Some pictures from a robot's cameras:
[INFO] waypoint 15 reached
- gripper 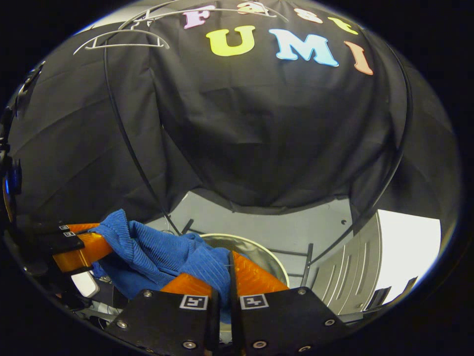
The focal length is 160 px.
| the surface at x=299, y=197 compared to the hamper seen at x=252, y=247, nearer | The hamper seen at x=252, y=247. |
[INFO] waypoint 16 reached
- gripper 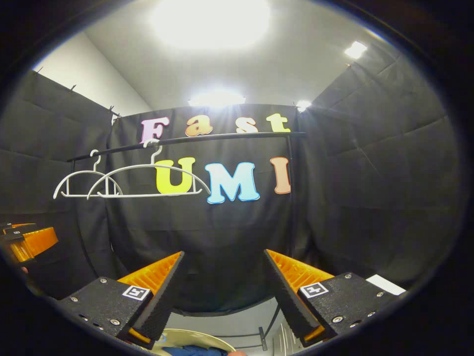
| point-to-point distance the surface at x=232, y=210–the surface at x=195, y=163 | 45 cm. |
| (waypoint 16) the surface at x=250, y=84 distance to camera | 228 cm. |
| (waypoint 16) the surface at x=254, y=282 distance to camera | 86 cm. |
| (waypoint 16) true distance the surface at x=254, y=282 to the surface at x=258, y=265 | 17 cm. |
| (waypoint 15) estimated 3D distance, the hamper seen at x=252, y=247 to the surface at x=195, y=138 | 69 cm. |
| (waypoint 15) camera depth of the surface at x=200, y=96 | 71 cm. |
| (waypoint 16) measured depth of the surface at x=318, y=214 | 90 cm. |
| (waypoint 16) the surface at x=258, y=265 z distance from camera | 87 cm. |
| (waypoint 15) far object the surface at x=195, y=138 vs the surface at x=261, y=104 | The surface at x=195, y=138. |
